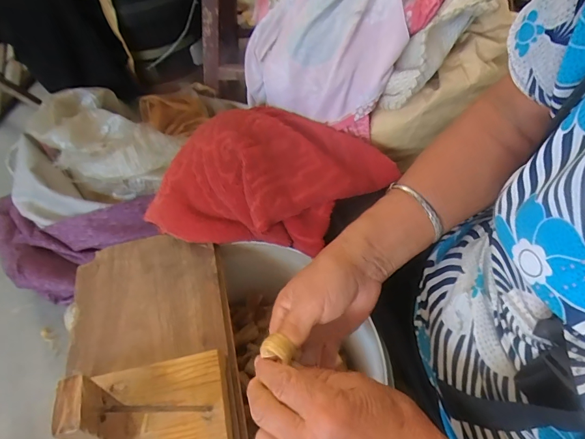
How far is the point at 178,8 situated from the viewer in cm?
77.9

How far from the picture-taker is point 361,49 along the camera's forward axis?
409 millimetres

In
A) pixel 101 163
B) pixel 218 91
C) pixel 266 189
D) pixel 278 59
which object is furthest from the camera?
pixel 218 91

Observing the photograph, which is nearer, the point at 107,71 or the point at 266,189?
the point at 266,189

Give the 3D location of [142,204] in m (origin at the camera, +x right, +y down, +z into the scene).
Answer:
(-0.276, -0.028, 0.704)

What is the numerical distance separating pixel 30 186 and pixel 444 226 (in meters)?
0.726

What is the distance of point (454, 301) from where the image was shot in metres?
0.316

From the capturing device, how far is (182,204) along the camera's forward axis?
437mm

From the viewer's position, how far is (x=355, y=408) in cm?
24.4

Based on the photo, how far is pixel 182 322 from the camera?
0.392 meters

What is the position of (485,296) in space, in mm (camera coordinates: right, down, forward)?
(146, 58, 289)

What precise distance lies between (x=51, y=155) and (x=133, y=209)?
21.6 cm

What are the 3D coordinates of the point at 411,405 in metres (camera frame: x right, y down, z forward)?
(0.081, 0.127, 0.260)

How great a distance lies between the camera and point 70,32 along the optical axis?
0.725 metres

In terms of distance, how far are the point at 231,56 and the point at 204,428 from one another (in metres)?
1.001

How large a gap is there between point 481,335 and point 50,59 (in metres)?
0.893

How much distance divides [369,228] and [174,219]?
0.232 meters

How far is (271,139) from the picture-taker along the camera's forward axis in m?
0.422

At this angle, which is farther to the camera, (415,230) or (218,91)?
(218,91)

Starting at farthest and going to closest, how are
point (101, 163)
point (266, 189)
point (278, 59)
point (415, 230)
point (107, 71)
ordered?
point (107, 71) → point (101, 163) → point (278, 59) → point (266, 189) → point (415, 230)

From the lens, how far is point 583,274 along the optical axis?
0.209 m

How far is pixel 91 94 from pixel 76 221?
0.242m

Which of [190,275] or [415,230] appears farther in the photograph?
[190,275]
